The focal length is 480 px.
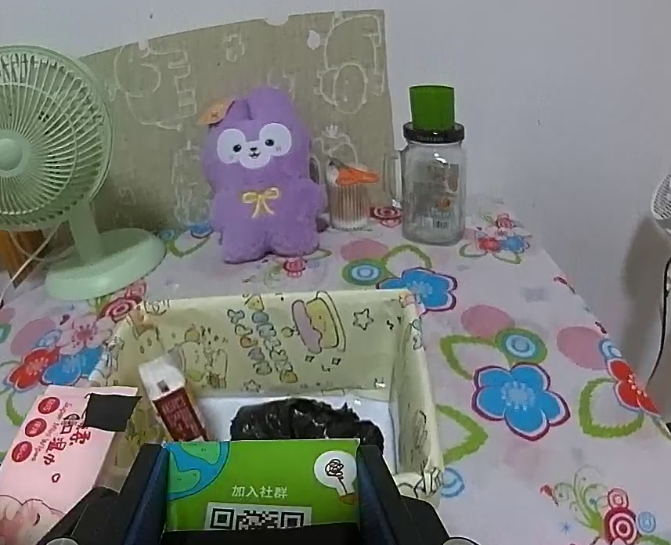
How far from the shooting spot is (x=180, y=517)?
9.4 centimetres

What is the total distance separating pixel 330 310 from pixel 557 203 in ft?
1.85

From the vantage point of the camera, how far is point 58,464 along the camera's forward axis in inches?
4.83

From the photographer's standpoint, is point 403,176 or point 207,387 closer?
point 207,387

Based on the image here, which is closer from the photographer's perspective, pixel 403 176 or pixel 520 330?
pixel 520 330

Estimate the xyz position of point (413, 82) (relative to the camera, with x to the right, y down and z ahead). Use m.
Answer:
(0.113, -0.263, 0.629)

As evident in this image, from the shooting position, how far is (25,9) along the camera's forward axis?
20.04 inches

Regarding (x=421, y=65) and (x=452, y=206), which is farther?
(x=421, y=65)

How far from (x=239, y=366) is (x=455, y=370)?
0.584 feet

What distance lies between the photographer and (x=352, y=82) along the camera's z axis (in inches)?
24.60

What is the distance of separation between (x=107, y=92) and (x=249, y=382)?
49.2 centimetres

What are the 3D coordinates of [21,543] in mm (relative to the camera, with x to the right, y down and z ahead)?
(-88, 77, 100)

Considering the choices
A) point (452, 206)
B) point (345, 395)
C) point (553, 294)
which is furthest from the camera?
point (452, 206)

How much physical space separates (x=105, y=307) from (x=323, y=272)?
258 millimetres

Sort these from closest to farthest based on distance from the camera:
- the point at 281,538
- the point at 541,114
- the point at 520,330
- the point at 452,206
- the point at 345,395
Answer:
the point at 281,538, the point at 345,395, the point at 520,330, the point at 452,206, the point at 541,114

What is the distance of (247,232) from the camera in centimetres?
56.0

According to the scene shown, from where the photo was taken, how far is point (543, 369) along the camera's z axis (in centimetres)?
38.2

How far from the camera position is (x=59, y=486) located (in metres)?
0.12

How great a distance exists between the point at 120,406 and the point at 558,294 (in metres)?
0.46

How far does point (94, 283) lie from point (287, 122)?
0.31m

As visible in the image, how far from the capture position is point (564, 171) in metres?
0.70

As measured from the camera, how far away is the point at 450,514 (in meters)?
0.27

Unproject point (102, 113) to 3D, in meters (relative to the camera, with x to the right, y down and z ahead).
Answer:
(-0.230, -0.171, 0.436)
